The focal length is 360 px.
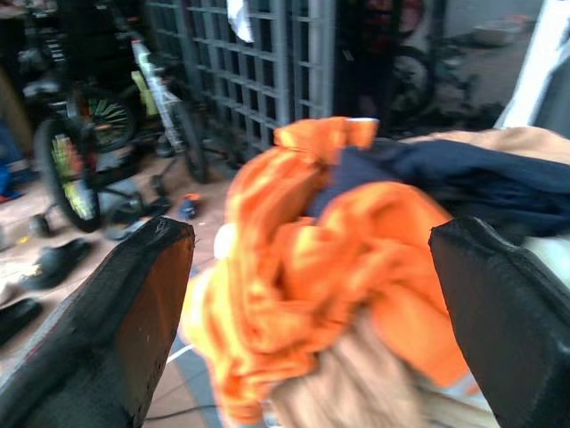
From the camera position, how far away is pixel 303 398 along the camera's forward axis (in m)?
0.223

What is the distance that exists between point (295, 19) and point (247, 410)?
1061 mm

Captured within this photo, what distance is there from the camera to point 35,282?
3.515 feet

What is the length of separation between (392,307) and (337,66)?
0.966m

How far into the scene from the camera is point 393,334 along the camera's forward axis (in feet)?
0.618

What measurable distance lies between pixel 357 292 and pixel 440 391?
0.067m

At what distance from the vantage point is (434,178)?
24.2cm

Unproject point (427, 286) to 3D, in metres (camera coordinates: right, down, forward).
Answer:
(0.077, 0.041, 0.190)

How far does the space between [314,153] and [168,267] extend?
30.5cm

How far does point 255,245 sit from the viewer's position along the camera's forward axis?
0.864 feet

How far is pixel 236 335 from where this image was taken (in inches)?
9.30

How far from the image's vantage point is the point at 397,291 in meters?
0.192

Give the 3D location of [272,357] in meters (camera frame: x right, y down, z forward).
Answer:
(-0.006, 0.093, 0.226)

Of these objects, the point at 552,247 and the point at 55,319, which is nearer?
the point at 55,319

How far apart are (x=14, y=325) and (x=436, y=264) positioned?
1.201m

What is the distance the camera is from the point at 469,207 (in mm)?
238

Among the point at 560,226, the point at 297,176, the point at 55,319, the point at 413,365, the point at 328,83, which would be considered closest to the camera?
the point at 55,319

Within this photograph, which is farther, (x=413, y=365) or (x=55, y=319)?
(x=413, y=365)

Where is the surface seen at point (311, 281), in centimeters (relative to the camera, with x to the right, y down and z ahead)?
(1.7, 4.2, 21.3)

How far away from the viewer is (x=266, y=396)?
0.776 ft

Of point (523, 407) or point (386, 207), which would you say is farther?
point (386, 207)

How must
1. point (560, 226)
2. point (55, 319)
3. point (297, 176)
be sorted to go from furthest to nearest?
point (297, 176)
point (560, 226)
point (55, 319)

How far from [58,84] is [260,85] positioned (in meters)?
0.680
